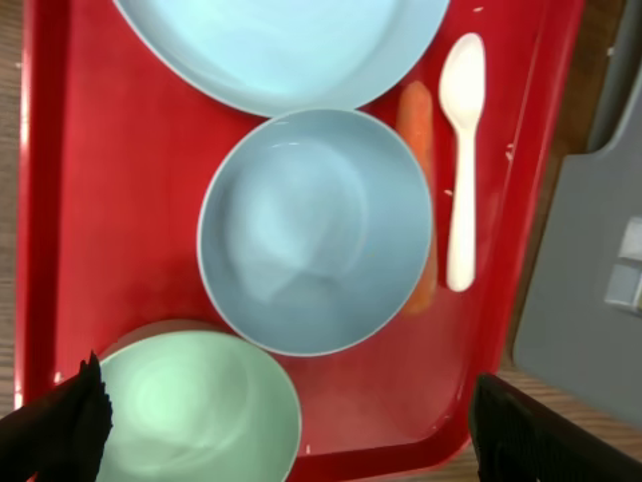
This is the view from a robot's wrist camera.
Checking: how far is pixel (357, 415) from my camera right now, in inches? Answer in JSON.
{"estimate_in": 11.6}
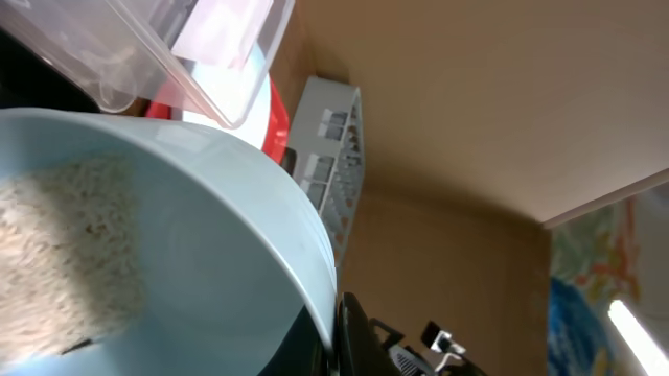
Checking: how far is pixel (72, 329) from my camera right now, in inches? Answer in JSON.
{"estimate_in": 4.8}
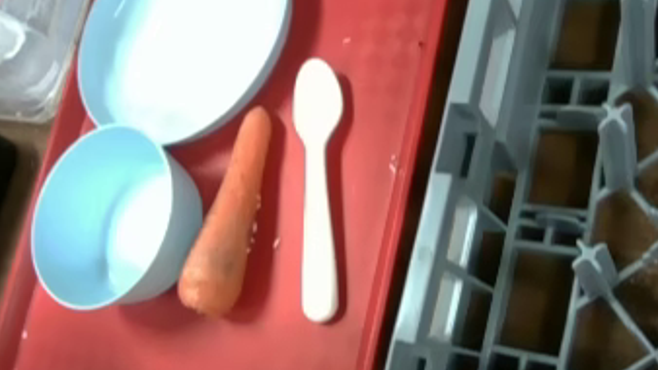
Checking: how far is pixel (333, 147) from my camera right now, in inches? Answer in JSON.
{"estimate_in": 15.3}
